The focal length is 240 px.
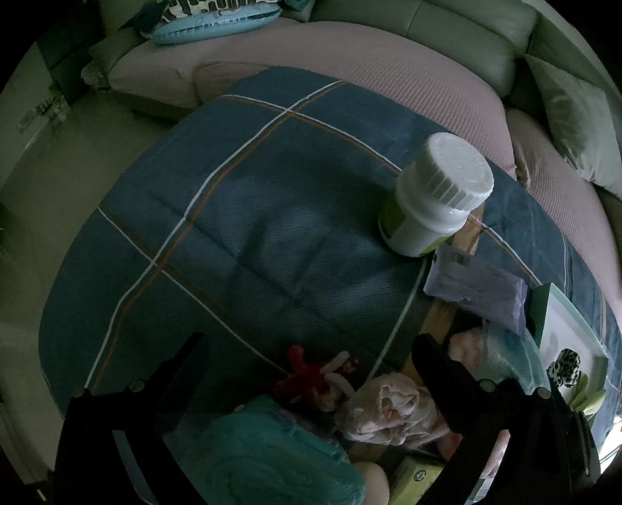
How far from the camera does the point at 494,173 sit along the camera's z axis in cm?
23.0

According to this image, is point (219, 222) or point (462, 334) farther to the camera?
point (219, 222)

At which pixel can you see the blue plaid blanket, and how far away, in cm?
[253, 214], 18.9 cm

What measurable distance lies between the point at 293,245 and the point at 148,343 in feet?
0.468

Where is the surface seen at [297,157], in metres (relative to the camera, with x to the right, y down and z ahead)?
(-0.012, -0.104, 0.208)

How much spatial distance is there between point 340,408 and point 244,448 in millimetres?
75

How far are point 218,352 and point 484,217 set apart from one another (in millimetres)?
279

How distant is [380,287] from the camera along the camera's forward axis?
0.178 metres

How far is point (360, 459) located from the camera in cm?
13.3

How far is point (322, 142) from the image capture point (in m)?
0.216

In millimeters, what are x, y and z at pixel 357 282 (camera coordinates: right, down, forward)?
(36, 11, 178)

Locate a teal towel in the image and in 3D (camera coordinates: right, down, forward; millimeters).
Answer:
[264,455], at (-18, 75, 73)

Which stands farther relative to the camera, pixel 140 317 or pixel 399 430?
pixel 140 317

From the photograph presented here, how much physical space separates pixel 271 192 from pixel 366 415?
0.178m

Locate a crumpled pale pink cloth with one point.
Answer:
(389, 412)

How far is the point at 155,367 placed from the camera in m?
0.145

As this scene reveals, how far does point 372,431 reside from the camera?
0.358ft

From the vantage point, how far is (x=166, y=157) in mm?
204

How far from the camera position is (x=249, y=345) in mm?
158

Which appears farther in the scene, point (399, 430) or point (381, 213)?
point (381, 213)
